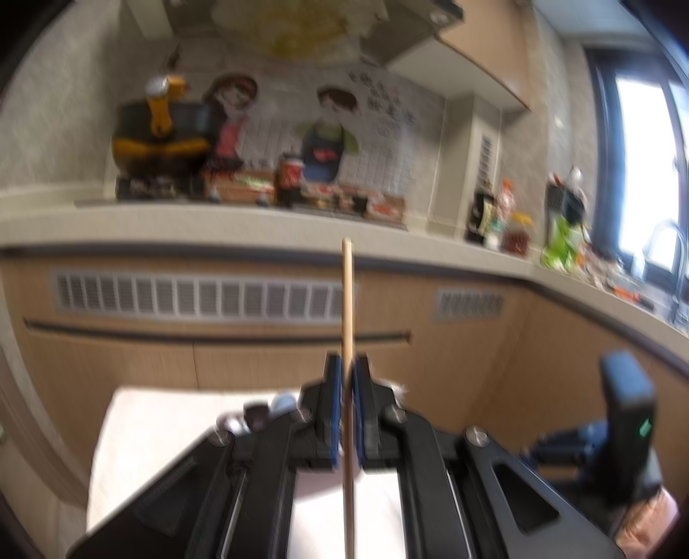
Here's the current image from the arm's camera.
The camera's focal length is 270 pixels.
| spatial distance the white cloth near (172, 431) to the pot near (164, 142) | 53.9 cm |
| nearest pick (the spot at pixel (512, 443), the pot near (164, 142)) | the pot near (164, 142) |
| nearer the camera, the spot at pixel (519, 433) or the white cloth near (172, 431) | the white cloth near (172, 431) |
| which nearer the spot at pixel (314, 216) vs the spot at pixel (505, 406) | the spot at pixel (314, 216) |
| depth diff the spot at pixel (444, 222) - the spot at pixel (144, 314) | 70.9 cm |
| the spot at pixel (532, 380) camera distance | 62.7 cm |
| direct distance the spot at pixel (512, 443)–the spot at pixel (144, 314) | 105.6 cm |
